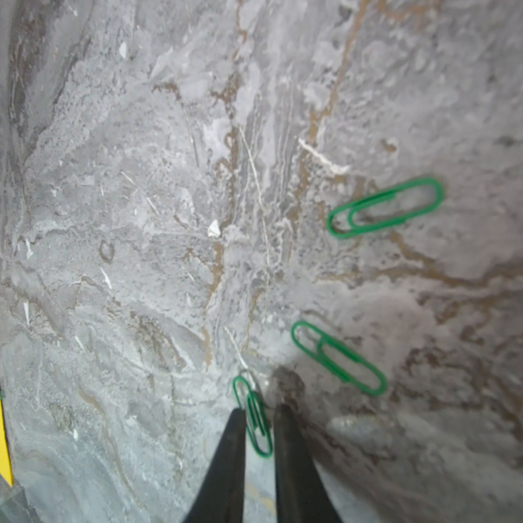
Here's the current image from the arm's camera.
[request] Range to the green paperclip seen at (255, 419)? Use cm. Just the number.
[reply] 10.6
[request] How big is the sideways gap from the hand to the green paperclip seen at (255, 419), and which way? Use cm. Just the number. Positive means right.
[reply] -0.4
